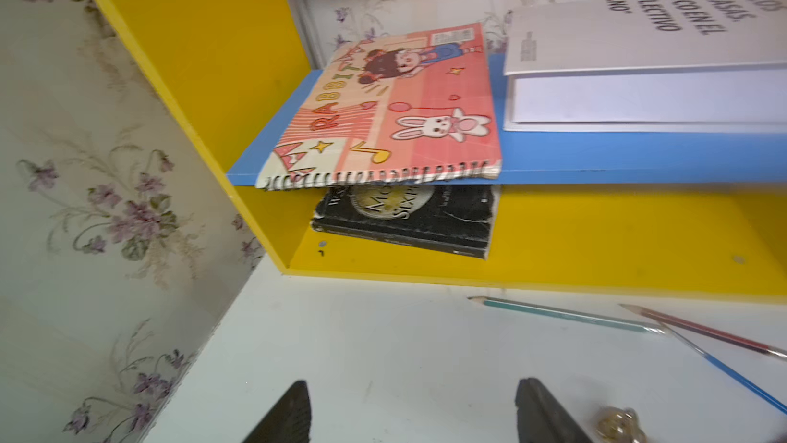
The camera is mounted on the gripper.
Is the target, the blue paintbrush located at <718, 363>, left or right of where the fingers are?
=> right
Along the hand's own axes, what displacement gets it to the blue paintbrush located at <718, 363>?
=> right 23.9 cm; down 12.9 cm; forward 11.4 cm
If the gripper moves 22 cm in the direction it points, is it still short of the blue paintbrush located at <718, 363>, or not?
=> nope
